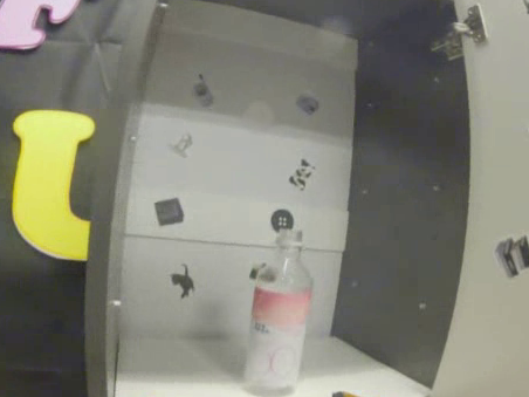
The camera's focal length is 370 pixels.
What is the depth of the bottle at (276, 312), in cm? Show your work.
Actual size ≈ 6.1 cm
Edge pixels: (252, 309), (308, 316)
Apparent size = √((308 - 252)² + (316 - 309)²) = 56 px
Depth = focal length × actual size / apparent size = 370 × 6.1 / 56 = 40.3 cm
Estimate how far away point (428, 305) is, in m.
0.421
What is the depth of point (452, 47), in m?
0.389
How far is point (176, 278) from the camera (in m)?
0.561
